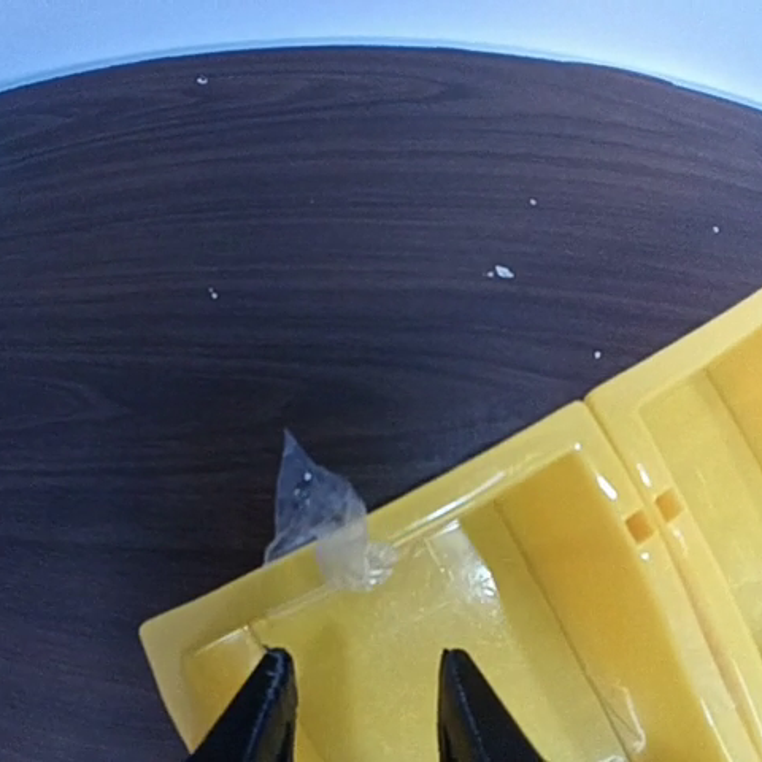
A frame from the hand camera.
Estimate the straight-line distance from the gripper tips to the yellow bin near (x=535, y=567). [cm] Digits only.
10.6
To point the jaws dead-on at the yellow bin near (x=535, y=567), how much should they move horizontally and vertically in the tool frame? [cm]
right 6.1, then down 4.3
